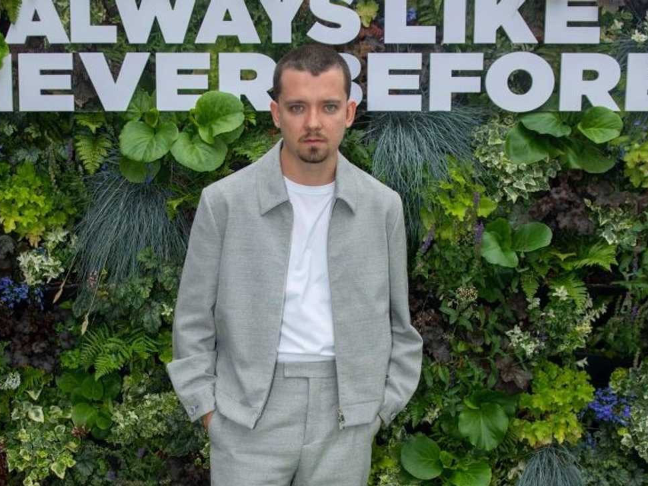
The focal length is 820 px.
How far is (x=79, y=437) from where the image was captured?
357 cm

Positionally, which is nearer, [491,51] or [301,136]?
[301,136]

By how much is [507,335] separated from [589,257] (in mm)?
459

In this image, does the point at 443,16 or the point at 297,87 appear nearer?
the point at 297,87

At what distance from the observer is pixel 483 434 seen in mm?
3337

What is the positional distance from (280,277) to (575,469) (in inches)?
71.0

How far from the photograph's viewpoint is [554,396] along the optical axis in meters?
3.41

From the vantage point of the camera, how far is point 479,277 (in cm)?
331

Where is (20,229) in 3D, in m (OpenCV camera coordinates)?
(-1.30, -0.06, 3.49)

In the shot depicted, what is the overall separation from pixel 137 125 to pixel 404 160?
3.66ft

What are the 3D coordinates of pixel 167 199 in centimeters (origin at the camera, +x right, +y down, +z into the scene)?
(-67, -18, 347)

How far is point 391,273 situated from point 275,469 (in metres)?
0.68

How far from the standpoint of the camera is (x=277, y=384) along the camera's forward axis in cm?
233

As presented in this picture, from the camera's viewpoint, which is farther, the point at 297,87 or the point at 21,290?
the point at 21,290

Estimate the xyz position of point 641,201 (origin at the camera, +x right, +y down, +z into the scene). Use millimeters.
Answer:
(1295, -169, 3354)

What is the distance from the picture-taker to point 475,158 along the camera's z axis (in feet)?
11.2

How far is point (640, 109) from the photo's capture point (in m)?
3.39

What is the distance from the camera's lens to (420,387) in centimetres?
340

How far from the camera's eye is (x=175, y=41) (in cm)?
344

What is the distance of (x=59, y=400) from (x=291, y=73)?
2.10m

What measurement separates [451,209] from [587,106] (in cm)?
78
